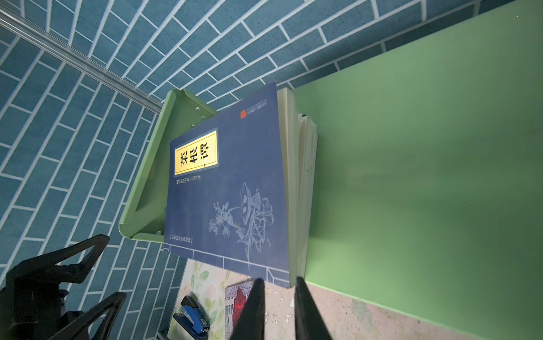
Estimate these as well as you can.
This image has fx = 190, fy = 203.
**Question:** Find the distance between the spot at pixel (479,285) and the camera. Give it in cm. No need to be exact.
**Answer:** About 10 centimeters.

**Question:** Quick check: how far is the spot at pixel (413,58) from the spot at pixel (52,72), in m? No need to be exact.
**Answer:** About 0.83 meters.

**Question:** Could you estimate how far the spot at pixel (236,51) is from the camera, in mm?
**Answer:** About 441 millimeters.

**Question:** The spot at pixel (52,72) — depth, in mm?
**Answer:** About 526 millimeters.

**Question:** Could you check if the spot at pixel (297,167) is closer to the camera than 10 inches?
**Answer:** Yes.

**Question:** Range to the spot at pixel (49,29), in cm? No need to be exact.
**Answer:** About 49 centimeters.

